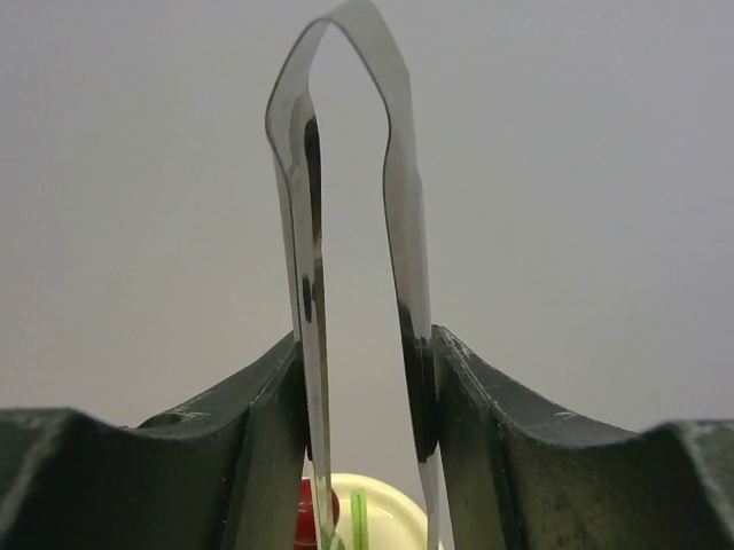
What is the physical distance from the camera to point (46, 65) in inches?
10.09

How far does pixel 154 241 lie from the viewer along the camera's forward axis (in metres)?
0.309

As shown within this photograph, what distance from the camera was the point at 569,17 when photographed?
269mm

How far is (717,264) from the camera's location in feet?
1.161

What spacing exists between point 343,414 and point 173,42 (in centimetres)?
29.9

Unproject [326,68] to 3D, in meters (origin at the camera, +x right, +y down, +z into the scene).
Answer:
(-0.031, -0.131, 0.276)

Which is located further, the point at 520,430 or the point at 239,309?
the point at 239,309

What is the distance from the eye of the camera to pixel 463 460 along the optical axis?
3.71 inches

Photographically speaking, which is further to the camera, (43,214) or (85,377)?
(85,377)

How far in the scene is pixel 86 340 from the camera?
340 mm

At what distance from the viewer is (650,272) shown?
353mm

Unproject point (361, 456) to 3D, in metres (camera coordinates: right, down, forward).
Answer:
(-0.013, 0.159, 0.410)

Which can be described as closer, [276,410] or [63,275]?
[276,410]

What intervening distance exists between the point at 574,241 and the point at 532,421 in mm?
295

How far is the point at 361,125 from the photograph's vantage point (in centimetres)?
28.8

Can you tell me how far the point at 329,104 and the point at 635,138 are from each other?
208mm

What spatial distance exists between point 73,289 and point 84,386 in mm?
90

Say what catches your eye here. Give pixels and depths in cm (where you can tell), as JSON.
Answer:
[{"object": "cream top tier", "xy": [383, 505], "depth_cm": 30.5}, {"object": "red knob", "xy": [301, 515]}]
